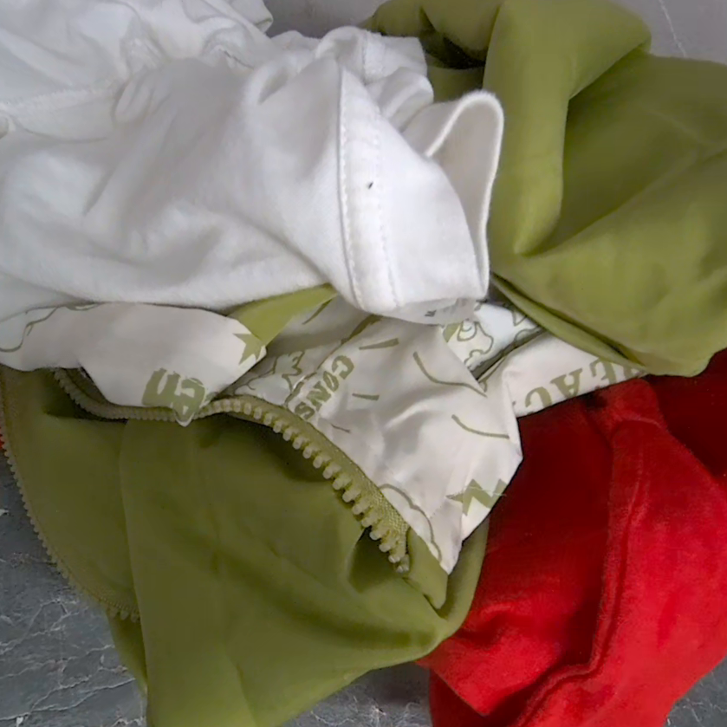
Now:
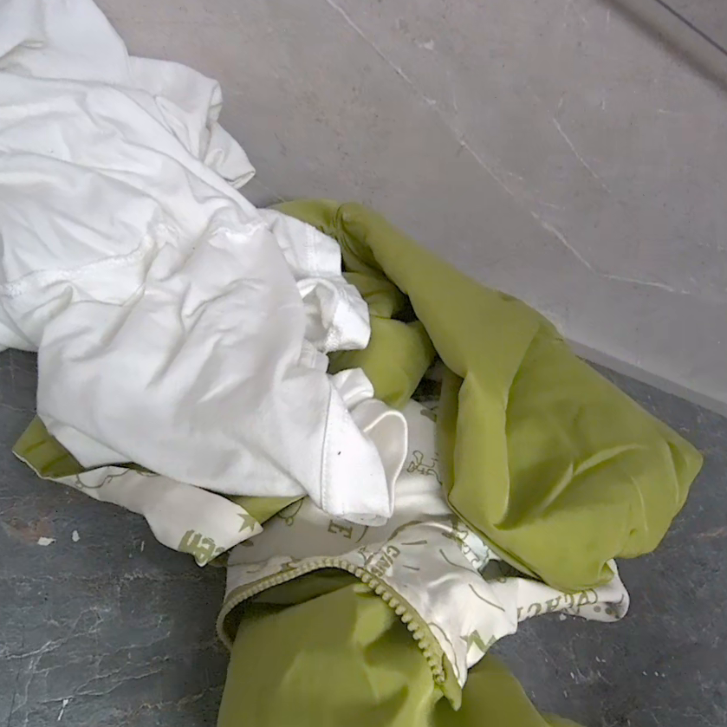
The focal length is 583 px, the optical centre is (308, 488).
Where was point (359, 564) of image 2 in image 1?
moved
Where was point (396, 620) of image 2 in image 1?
moved
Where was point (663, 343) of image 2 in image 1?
out of view
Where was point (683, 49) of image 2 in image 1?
out of view
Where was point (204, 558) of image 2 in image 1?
moved
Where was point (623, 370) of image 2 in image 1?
hidden
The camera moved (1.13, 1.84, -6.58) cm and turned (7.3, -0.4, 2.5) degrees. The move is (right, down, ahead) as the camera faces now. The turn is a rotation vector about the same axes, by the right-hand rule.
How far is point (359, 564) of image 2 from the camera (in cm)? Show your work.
Match in image 1: it moved, so can't triangulate
Depth ~ 24.2 cm
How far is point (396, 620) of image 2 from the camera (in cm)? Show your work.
Match in image 1: it moved, so can't triangulate
Depth ~ 23.1 cm
